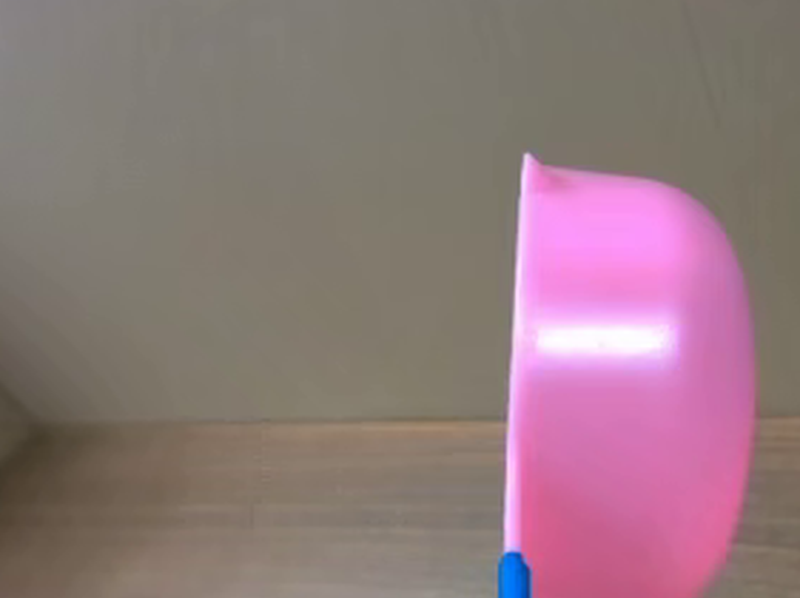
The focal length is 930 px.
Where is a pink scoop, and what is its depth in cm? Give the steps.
Location: (630, 420)
Endpoints: (510, 390), (751, 401)
Size in the image = √((751 − 510)² + (401 − 390)²) = 241 px
Real size ≈ 3.1 cm
Depth = focal length × real size / size in the image = 930 × 3.1 / 241 = 12.0 cm
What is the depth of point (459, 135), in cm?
49.1
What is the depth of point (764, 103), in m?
0.41
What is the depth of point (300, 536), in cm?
64.0
